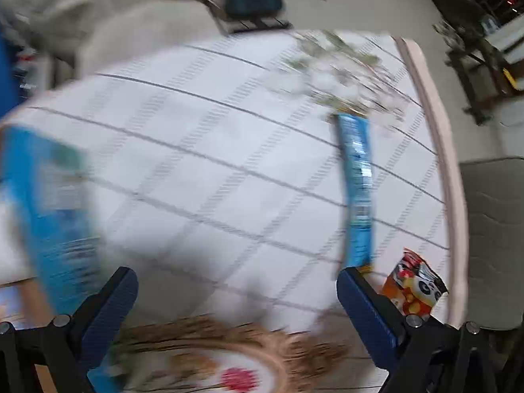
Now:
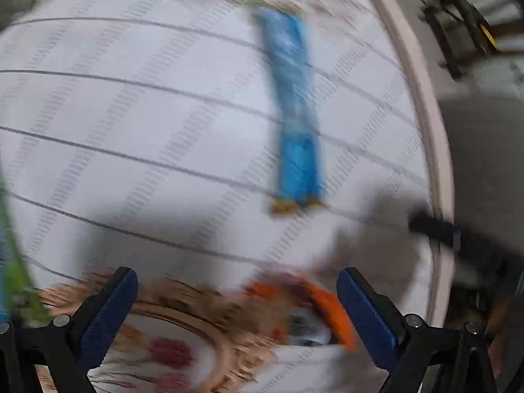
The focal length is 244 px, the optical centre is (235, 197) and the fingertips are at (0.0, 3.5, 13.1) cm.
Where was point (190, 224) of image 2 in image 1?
[271, 283]
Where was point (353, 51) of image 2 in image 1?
[400, 143]
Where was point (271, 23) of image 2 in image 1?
[345, 123]
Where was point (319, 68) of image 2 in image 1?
[377, 164]
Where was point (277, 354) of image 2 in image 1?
[326, 382]
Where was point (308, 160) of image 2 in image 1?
[367, 240]
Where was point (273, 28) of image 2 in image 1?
[346, 128]
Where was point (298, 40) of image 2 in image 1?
[365, 141]
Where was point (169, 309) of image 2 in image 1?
[243, 346]
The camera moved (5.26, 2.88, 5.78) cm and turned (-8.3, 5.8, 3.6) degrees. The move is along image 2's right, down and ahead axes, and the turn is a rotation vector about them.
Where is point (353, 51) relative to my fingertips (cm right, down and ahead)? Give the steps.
Same point in image 1: (400, 143)
Lens distortion: too large to triangulate
Estimated depth ≈ 18.1 cm
Right of the camera ≈ 11.1 cm
Down from the camera ≈ -13.8 cm
Offset = (right, down, depth) - fingertips = (11.1, -13.8, 18.1) - (0.0, 3.5, 13.1) = (11.1, -17.3, 5.0) cm
If I closed now, would that point be between the fingertips? no
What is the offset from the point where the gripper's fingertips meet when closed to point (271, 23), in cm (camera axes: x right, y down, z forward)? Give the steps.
Same point in image 1: (345, 123)
Lens distortion: too large to triangulate
Estimated depth ≈ 15.4 cm
Right of the camera ≈ 2.8 cm
Down from the camera ≈ -13.6 cm
Offset = (right, down, depth) - fingertips = (2.8, -13.6, 15.4) - (0.0, 3.5, 13.1) = (2.8, -17.1, 2.3) cm
If I closed now, would that point be between the fingertips? no
